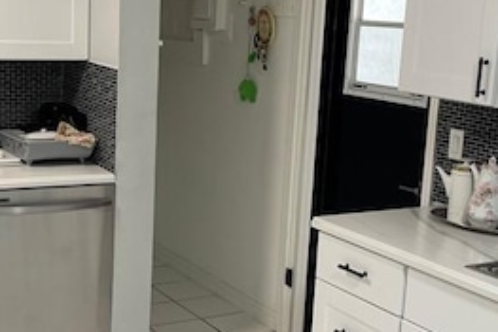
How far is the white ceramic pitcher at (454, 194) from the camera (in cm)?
314.6
